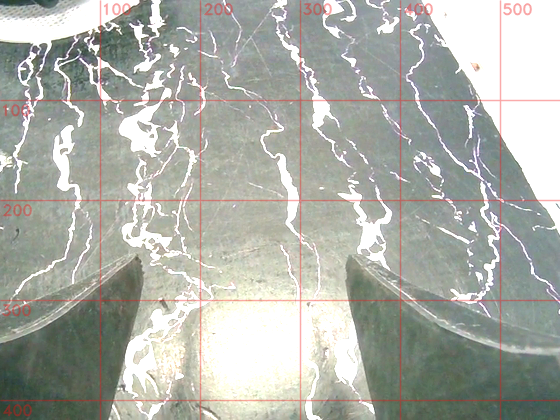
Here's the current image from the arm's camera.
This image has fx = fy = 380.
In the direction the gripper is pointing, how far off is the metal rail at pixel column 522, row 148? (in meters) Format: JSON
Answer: {"value_m": 0.103}
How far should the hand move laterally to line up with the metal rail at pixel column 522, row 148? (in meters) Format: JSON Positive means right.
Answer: {"right_m": 0.188}
